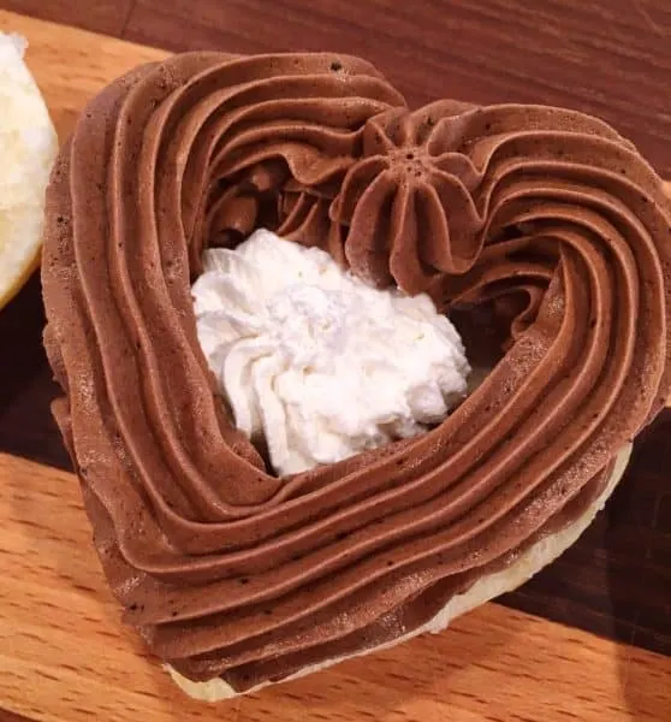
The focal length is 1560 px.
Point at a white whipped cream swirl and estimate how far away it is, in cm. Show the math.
Position in the image: (321, 353)
Edge pixels: (191, 290), (446, 413)
Size in the image = sqrt((446 - 191)^2 + (413 - 290)^2) = 283 px
True size ≈ 3.4 cm
Depth = focal length * true size / size in the image = 1560 * 3.4 / 283 = 18.7 cm
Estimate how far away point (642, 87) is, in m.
0.238
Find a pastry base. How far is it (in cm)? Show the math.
Position in the image: (456, 603)
Edge pixels: (193, 697), (625, 466)
Size in the image = sqrt((625 - 193)^2 + (697 - 466)^2) = 490 px
True size ≈ 6.1 cm
Depth = focal length * true size / size in the image = 1560 * 6.1 / 490 = 19.4 cm
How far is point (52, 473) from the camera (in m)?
0.206
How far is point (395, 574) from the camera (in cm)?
17.9
